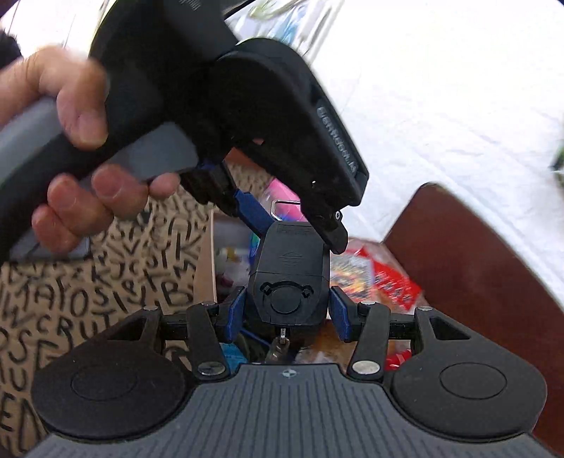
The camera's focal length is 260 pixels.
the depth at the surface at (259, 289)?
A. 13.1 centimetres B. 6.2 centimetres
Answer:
A
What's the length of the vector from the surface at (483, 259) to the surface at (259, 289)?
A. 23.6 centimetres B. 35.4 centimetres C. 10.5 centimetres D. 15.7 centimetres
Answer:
A
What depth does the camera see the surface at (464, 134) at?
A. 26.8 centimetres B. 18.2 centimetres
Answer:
A
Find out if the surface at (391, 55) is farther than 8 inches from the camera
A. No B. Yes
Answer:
B
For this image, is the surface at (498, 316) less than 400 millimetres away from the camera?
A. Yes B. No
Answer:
A
